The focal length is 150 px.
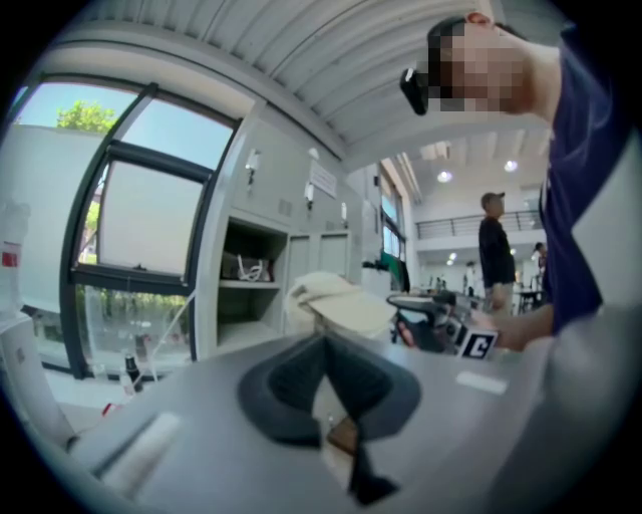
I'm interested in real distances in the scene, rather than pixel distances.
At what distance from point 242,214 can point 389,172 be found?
5070 millimetres

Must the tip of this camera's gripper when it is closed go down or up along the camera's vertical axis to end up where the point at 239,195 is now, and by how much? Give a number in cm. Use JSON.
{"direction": "up", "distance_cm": 26.1}

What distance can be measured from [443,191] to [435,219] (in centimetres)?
117.3

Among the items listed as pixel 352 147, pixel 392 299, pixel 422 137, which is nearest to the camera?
pixel 392 299

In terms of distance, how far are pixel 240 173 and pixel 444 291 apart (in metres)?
0.660

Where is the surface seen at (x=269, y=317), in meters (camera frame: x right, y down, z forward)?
(-0.242, 0.277, 0.647)

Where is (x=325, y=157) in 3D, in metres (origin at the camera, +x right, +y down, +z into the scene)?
(0.039, -1.142, 1.534)

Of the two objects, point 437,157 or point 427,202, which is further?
point 427,202

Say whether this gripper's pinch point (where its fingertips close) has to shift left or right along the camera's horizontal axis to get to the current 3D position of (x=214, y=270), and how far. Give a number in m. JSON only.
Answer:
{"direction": "left", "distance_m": 0.322}

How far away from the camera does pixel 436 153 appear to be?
338.2 cm

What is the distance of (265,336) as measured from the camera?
0.519 metres

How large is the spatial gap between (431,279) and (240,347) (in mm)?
6673

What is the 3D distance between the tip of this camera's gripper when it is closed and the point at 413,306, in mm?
193

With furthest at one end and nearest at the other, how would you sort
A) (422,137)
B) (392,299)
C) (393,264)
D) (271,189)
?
(393,264)
(422,137)
(271,189)
(392,299)

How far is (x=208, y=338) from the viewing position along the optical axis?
1.146 feet

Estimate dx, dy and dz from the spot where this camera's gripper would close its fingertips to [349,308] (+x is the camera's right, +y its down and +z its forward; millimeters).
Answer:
(38, 32, 132)

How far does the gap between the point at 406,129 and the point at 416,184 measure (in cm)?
448.3

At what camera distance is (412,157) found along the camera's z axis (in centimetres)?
379.7

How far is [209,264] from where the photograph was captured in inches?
15.25

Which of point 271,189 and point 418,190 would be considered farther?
point 418,190

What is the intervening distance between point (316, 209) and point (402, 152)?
1474 millimetres

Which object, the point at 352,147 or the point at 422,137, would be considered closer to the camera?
the point at 422,137

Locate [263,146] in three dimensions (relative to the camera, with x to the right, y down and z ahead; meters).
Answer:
(-0.238, -0.453, 0.510)

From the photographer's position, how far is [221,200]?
0.429 metres

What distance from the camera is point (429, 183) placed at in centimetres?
479.6

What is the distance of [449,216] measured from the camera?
14.581 ft

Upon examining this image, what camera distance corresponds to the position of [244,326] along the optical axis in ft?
1.947
